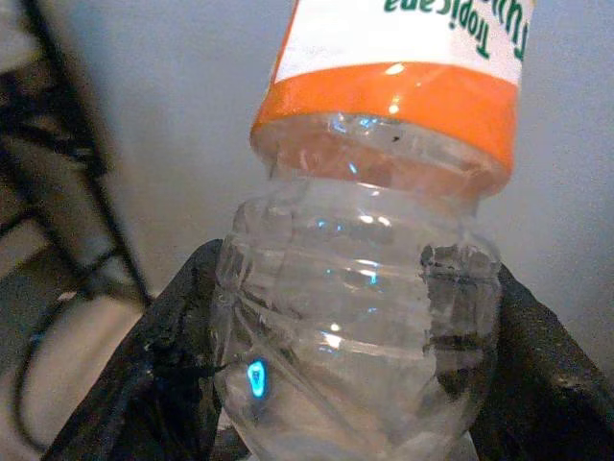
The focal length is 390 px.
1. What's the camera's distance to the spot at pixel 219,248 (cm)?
Approximately 8.4 cm.
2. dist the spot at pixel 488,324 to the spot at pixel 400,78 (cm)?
Approximately 4.6 cm.
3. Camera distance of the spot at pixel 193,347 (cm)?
Approximately 6.8 cm.
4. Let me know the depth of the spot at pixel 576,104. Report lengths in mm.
Approximately 293 mm.
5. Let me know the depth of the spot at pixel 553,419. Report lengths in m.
Approximately 0.059 m.
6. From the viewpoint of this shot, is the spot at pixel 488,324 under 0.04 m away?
No.
